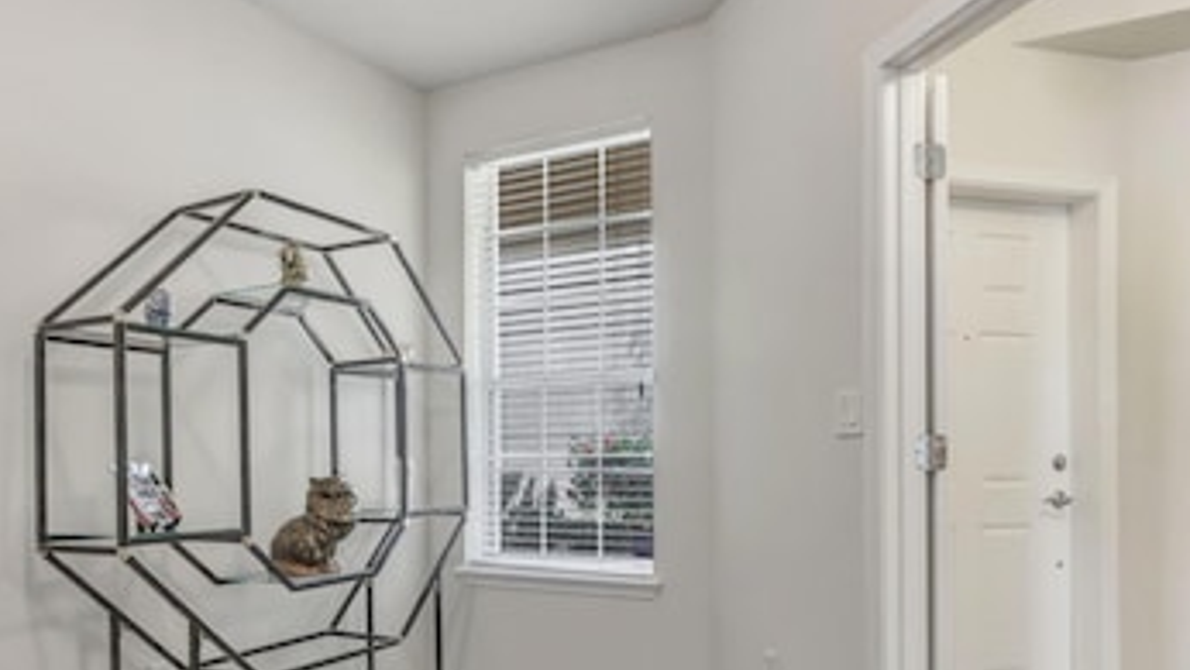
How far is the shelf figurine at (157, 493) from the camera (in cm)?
231.2
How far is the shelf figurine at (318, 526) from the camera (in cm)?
266.2
